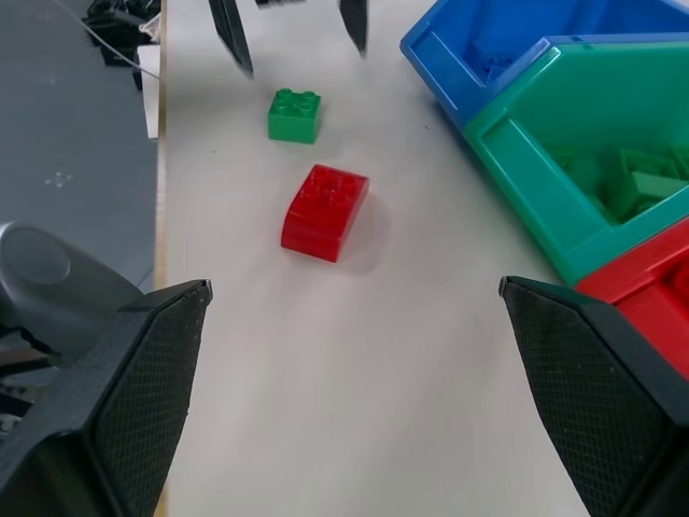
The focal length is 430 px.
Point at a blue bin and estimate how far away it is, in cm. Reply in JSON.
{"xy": [469, 47], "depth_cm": 32.9}
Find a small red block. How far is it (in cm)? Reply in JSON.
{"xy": [321, 214], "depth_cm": 21.2}
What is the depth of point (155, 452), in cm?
6.9
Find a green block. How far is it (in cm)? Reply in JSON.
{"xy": [295, 112], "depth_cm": 27.3}
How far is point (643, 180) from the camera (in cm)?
23.5
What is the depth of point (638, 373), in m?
0.061
